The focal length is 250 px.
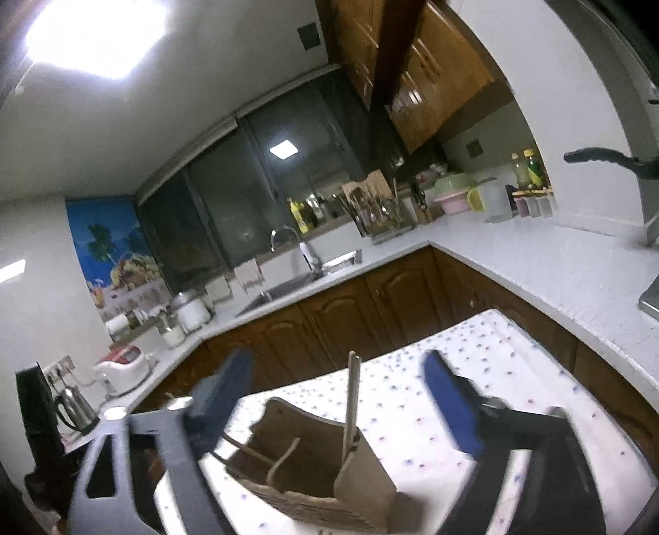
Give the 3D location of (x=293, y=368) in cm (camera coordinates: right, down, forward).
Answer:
(-23.7, 48.2, 137.4)

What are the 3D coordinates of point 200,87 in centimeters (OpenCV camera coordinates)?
(-88.7, -129.4, 112.6)

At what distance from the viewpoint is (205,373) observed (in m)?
1.29

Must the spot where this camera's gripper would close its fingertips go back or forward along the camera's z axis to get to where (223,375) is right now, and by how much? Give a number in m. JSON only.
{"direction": "back", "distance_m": 0.037}

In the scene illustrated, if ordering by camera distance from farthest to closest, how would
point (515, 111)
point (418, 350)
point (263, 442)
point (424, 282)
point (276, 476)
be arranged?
point (424, 282) → point (515, 111) → point (418, 350) → point (263, 442) → point (276, 476)

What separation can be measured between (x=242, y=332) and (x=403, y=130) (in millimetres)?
1604

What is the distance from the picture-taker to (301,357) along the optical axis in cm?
134.8

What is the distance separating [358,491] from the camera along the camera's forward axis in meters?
0.16

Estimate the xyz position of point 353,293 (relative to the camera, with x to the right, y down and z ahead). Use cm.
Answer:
(9.0, 5.1, 122.1)

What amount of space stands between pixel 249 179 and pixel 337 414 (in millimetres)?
1892

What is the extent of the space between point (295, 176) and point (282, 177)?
0.10m

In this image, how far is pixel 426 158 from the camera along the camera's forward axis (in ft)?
5.29

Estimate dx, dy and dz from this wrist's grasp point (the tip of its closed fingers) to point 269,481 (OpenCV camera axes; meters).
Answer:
(-0.059, 0.139, 0.039)

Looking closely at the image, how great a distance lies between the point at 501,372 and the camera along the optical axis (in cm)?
30.8

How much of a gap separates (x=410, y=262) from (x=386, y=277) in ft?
0.44

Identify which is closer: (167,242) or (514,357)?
(514,357)

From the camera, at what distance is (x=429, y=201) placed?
1429 millimetres

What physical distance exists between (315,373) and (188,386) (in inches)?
28.79

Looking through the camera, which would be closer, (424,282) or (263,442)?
(263,442)

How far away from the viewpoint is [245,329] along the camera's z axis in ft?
4.39

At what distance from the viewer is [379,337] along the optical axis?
127.2 cm

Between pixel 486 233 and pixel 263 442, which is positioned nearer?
pixel 263 442

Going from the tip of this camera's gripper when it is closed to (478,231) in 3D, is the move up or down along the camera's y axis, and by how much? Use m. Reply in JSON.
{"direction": "up", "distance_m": 0.231}

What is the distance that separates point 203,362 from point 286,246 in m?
0.95

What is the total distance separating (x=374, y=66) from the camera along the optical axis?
34.81 inches

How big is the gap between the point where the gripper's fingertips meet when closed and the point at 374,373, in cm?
38.5

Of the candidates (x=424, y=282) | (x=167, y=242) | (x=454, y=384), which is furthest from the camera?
(x=167, y=242)
